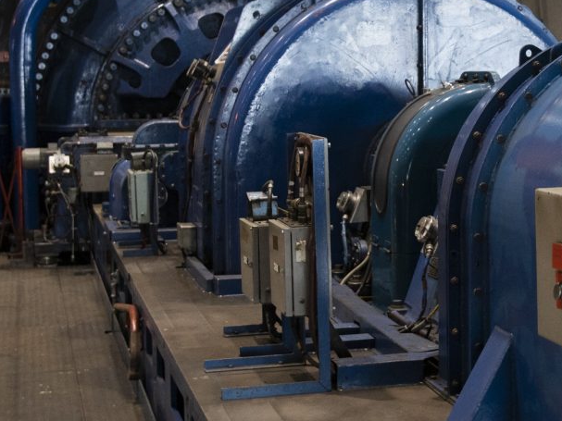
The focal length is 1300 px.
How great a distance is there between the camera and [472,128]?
4.75m

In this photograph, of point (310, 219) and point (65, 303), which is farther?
point (65, 303)

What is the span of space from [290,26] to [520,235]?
3.16 metres

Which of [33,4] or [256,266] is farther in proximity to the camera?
[33,4]

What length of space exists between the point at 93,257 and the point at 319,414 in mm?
6683

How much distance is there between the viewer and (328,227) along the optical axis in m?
5.03

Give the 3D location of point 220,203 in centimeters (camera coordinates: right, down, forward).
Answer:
(-32, -4, 729)

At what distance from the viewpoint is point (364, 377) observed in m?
5.01

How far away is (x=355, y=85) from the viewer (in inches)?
277

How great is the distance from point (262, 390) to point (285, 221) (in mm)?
743

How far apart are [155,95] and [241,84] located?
3904 millimetres

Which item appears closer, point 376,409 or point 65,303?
point 376,409

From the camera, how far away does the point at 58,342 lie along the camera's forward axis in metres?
8.38

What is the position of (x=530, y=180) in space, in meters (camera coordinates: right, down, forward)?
(0.80, -0.09, 4.13)

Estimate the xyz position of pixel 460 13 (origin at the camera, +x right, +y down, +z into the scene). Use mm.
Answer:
(974, -1077, 7032)

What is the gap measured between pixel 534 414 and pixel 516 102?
1173 millimetres

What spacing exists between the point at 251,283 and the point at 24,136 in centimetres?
597

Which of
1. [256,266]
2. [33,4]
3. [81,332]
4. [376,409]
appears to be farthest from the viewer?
[33,4]

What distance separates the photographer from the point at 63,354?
8047 mm

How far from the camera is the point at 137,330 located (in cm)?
723

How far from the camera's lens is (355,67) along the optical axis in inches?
277

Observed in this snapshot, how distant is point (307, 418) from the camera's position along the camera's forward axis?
461 cm

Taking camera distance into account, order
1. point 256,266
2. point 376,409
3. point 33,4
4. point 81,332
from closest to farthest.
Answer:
point 376,409 < point 256,266 < point 81,332 < point 33,4
